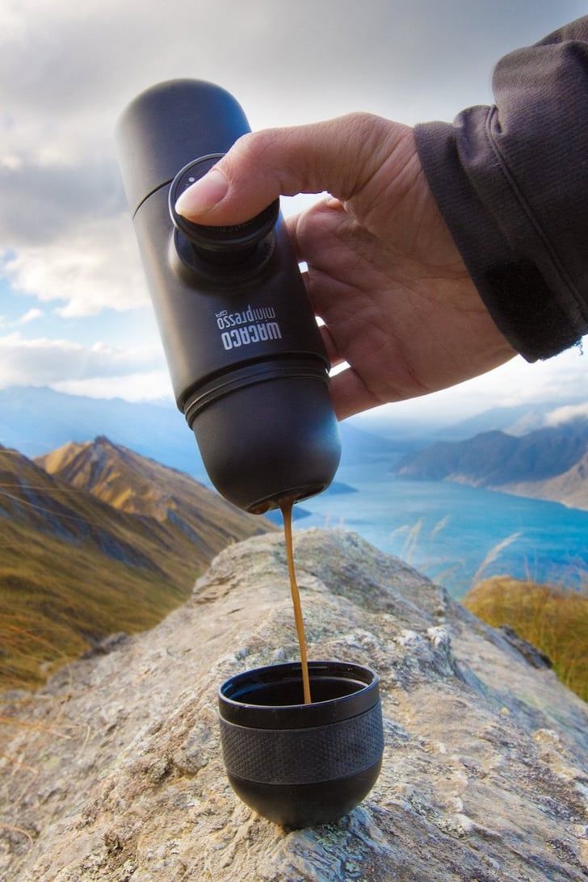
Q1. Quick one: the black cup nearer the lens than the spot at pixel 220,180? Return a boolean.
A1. True

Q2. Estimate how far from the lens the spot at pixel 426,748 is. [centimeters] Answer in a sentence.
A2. The camera is 52.5 cm from the spot at pixel 426,748.

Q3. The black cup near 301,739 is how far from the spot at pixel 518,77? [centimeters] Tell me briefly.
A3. Close to 32.3 cm.

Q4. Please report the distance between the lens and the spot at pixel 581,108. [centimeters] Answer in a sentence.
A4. The camera is 52.5 cm from the spot at pixel 581,108.

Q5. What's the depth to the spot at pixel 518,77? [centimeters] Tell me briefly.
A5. 54.9 cm.

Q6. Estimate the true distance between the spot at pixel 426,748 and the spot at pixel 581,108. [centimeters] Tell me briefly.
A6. Best guess: 29.8 cm.

